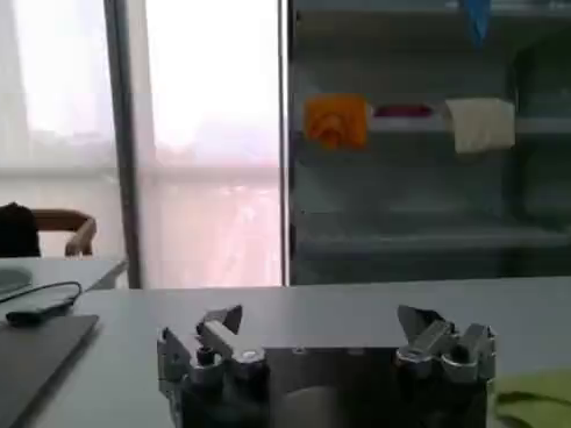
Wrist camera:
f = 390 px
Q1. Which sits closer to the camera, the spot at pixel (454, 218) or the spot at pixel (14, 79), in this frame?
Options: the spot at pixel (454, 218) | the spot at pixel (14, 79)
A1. the spot at pixel (454, 218)

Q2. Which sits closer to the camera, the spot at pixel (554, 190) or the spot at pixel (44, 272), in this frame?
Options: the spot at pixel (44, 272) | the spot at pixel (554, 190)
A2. the spot at pixel (44, 272)

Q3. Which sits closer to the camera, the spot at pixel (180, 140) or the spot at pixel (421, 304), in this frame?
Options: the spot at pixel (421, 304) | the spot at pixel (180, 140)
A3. the spot at pixel (421, 304)

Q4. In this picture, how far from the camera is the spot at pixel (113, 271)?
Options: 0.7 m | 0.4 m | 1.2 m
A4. 0.7 m

